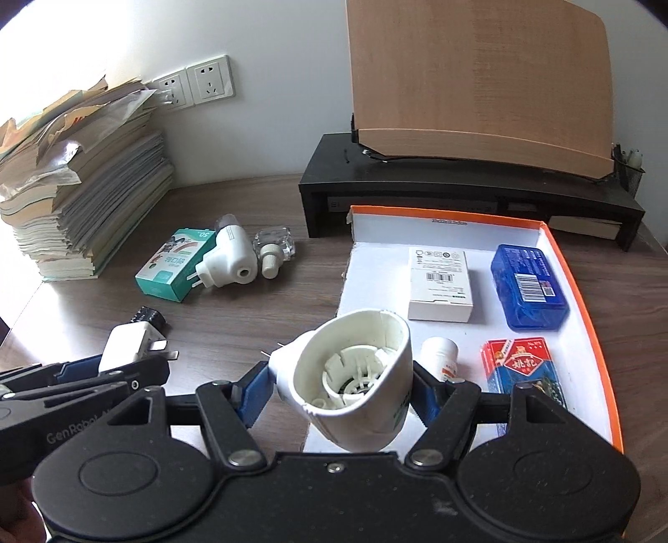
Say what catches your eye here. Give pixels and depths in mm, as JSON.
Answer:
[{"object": "orange-rimmed white cardboard tray", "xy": [479, 328], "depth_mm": 265}, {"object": "hollow white plastic plug-in shell", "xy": [355, 376], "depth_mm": 114}, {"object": "white carton", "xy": [441, 282], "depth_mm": 276}]

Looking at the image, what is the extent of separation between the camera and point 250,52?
0.397m

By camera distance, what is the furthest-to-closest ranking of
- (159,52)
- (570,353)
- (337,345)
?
(159,52) → (570,353) → (337,345)

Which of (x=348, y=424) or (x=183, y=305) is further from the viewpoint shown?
(x=183, y=305)

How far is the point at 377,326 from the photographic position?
0.386 feet

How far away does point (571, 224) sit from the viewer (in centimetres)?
33.8

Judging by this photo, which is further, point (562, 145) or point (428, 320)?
point (562, 145)

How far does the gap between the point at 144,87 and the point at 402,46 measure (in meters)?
0.473

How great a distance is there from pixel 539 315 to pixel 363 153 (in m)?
0.273

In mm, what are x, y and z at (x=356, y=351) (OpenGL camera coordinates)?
(8, -22, -116)

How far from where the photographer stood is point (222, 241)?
323 mm

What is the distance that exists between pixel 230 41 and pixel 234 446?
58.5 centimetres

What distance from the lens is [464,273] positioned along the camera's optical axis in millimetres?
280

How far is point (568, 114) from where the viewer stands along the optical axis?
283 mm

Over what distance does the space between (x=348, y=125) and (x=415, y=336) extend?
38.7 centimetres

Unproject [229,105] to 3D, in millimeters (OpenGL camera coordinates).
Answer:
(-191, 339, -469)

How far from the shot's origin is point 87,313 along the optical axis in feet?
1.115

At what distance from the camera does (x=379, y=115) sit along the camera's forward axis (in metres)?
0.342
